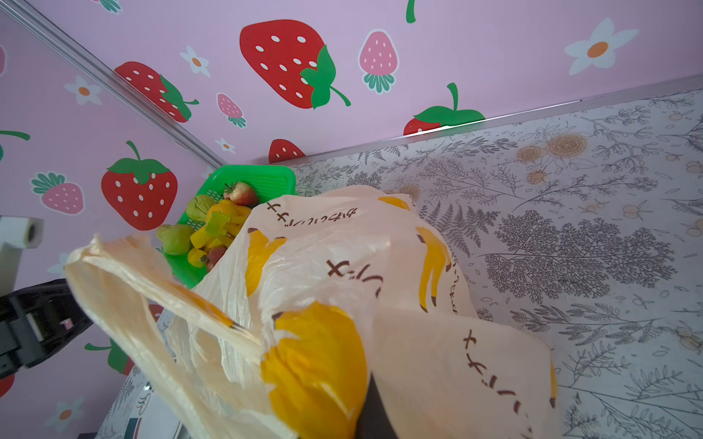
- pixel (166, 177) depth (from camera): 73.2 cm.
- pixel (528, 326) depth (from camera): 25.9 cm.
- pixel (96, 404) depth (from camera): 60.1 cm.
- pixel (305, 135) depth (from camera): 61.7 cm.
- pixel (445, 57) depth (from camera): 37.4 cm.
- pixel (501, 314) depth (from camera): 27.6 cm.
